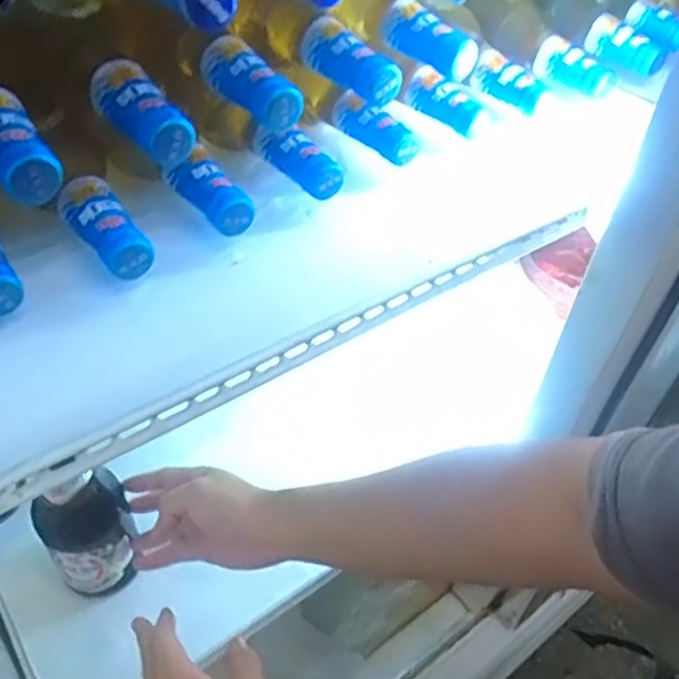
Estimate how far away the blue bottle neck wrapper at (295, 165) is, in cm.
46.8
